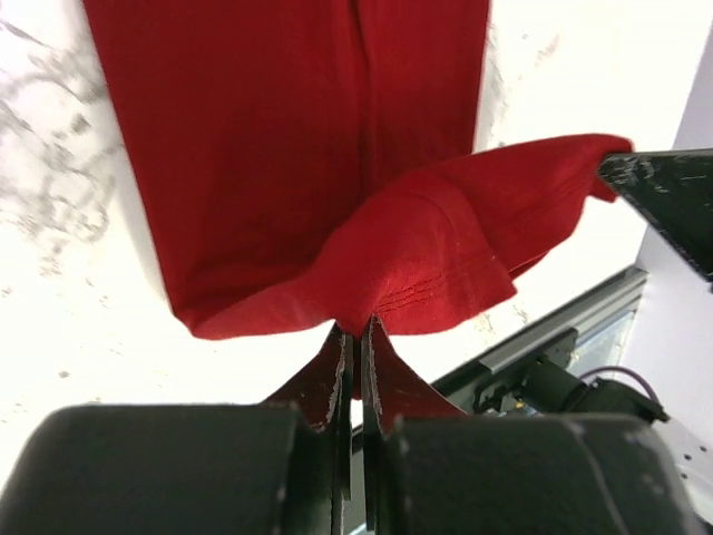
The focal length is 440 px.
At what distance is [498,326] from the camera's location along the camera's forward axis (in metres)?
0.48

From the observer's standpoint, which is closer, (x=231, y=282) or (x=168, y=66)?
(x=168, y=66)

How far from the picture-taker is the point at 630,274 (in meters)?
0.69

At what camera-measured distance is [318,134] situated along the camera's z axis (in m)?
0.25

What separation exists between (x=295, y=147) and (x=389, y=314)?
5.16 inches

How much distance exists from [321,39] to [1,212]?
17.1cm

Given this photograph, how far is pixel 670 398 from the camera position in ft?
2.44

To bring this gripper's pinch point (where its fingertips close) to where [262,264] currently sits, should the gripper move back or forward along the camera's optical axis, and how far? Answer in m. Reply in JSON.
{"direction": "forward", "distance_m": 0.116}

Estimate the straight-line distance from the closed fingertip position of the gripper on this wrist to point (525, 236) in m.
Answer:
0.12

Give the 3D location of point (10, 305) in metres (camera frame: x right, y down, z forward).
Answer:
(-0.163, 0.017, 0.200)

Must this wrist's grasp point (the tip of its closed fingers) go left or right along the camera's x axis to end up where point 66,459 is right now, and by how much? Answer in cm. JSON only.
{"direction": "left", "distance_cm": 2.0}

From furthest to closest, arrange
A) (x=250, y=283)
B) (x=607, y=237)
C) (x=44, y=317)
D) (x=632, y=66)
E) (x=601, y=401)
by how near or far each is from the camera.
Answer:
(x=607, y=237)
(x=601, y=401)
(x=632, y=66)
(x=250, y=283)
(x=44, y=317)

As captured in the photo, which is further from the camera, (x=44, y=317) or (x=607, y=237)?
(x=607, y=237)

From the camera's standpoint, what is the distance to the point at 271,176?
0.25 meters

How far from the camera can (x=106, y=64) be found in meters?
0.18

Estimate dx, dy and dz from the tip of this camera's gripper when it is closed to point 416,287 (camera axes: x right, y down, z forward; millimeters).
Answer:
(21, -12, 13)

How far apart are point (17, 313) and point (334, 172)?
7.04 inches

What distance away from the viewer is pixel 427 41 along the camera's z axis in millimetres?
270

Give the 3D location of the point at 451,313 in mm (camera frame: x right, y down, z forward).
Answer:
(37, 19, 185)

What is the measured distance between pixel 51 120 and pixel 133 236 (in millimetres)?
62

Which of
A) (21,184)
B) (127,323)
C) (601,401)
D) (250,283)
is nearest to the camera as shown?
(21,184)

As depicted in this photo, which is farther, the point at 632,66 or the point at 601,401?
the point at 601,401

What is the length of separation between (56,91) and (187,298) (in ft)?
0.38

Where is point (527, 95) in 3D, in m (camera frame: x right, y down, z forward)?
(0.134, -0.142, 0.354)

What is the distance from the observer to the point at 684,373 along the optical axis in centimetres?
71.0

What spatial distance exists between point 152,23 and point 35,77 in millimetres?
51

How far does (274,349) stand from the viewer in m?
0.30
